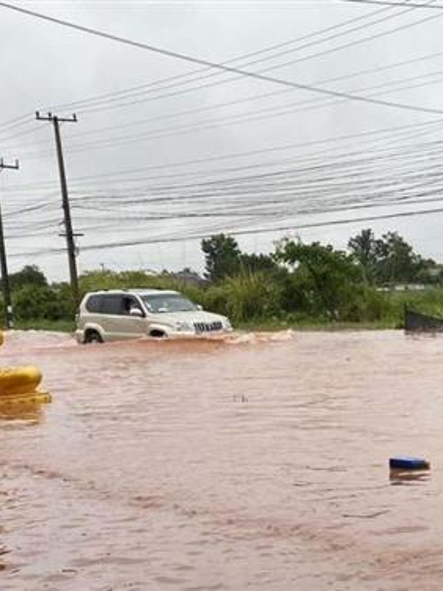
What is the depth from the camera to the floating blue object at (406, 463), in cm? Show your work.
Edges: (388, 463), (429, 463)
Physical span across the line of sight ≈ 26.4 cm
Apparent span = 429 - 388 = 41 px
Focal length ≈ 1010 px
Distance = focal length * physical span / apparent span = 1010 * 26.4 / 41 = 650.3 cm
